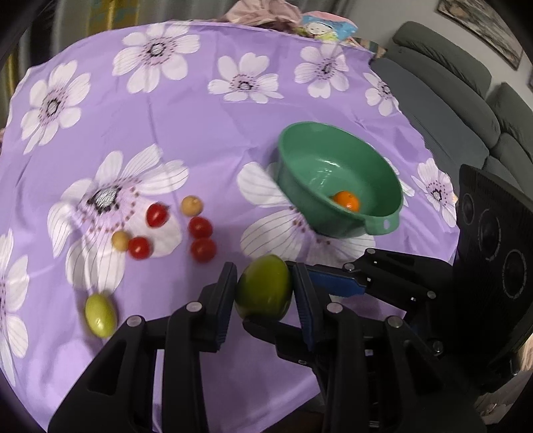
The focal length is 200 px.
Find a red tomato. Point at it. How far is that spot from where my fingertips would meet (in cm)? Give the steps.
Where the fingertips would meet: at (267, 270), depth ≈ 13.1 cm
Red tomato: at (202, 248), depth ≈ 20.7 cm
Forward = object depth - fingertip depth = 20.7 - 13.1 = 7.6 cm
Right of the fingertips ≈ -6.8 cm
Down from the fingertips ≈ -0.2 cm
Total distance = √(forward² + right² + down²) = √(7.6² + (-6.8)² + (-0.2)²) = 10.2 cm
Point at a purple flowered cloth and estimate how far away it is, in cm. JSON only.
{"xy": [132, 119], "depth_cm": 33.2}
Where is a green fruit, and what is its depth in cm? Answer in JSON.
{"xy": [263, 292], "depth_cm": 10.3}
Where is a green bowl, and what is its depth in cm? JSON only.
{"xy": [324, 161], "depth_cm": 36.3}
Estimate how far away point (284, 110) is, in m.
0.486
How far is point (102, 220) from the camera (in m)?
0.197
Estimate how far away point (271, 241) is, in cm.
24.6
